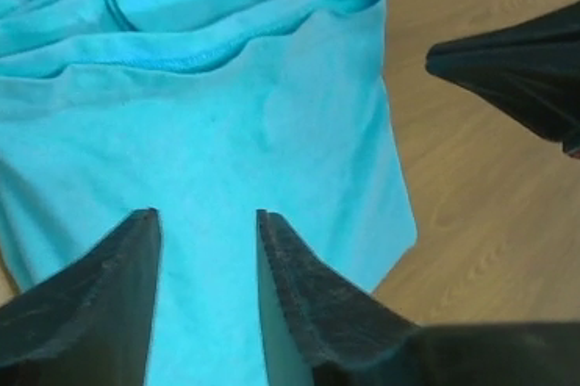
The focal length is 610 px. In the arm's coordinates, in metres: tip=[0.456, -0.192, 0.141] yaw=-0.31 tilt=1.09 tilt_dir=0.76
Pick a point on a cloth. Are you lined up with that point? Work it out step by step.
Cloth: pixel (152, 36)
Going straight down, the gripper lands at: (26, 200)
Gap right in the image ≈ 0.049 m
Gap up in the image ≈ 0.065 m
Image right, in the arm's axes = (cos(yaw), sin(yaw)) = (cos(-0.31), sin(-0.31)) = (0.952, -0.305)
Image up, in the arm's axes = (-sin(yaw), cos(yaw)) = (0.305, 0.952)
Move = gap right × image right + gap up × image up = 0.049 × (0.952, -0.305) + 0.065 × (0.305, 0.952) = (0.066, 0.047) m
New position = tip + move = (0.456, -0.192) + (0.066, 0.047) = (0.522, -0.145) m
Distance to move = √(0.066² + 0.047²) = 0.081 m
Lined up (within 0.02 m)? 0.081 ≥ 0.02, so no
